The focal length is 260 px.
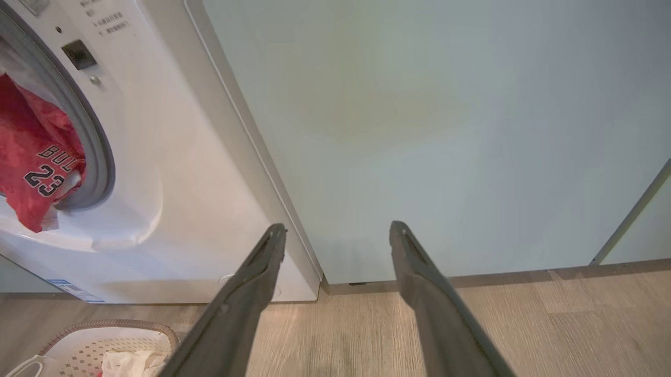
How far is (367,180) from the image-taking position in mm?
279

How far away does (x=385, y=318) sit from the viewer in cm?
47.0

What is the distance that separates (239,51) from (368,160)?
148 mm

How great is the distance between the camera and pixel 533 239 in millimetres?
342

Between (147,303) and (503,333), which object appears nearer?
(503,333)

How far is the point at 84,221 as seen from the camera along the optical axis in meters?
0.388

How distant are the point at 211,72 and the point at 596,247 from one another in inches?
20.97

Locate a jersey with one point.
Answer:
[36,157]

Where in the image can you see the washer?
[157,157]

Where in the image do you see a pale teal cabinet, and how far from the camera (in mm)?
(419, 131), 236 mm

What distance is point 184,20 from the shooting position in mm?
192

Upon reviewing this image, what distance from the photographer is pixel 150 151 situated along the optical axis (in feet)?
0.883

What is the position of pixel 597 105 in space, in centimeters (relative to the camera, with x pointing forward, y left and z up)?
(21.2, -22.9, 7.4)

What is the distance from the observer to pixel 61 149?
0.294m

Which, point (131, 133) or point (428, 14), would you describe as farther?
point (131, 133)

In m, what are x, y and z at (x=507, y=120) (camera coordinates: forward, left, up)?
(0.225, -0.154, 0.063)

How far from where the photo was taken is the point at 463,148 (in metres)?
0.248

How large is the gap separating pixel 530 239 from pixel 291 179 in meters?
0.330

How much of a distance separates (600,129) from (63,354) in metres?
0.811

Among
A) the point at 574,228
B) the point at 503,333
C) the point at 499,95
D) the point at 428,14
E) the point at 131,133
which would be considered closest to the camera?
the point at 428,14
